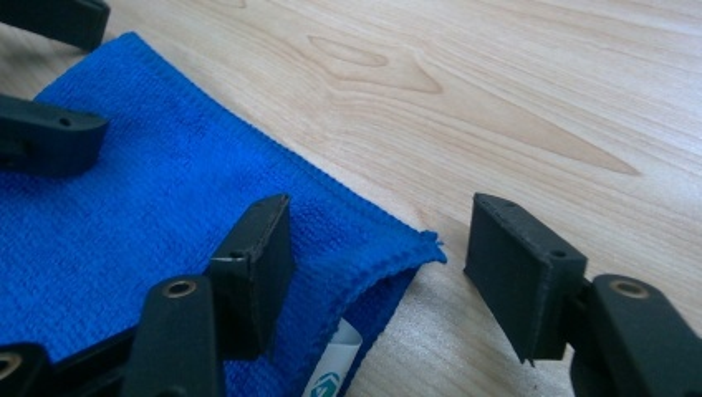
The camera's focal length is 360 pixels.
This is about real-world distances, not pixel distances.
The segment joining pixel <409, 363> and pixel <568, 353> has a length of 1.6 inches.
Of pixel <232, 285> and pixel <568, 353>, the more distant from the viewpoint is pixel <568, 353>.
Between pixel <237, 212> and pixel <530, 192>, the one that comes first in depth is pixel <237, 212>.
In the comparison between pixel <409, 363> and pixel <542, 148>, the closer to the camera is pixel <409, 363>.
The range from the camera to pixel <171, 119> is 4.3 inches.
